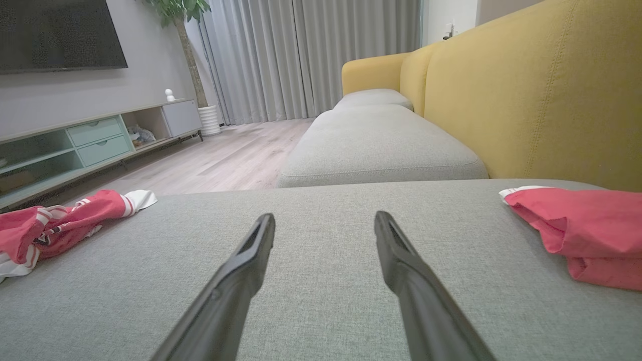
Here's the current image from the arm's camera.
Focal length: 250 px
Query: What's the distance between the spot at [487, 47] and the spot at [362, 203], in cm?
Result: 64.2 cm
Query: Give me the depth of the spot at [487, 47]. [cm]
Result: 65.7 cm
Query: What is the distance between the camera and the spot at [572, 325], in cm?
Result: 17.6 cm
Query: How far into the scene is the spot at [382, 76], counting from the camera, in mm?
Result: 2492 mm
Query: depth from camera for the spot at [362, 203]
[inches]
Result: 14.6 in
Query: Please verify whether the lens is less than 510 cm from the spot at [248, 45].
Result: Yep
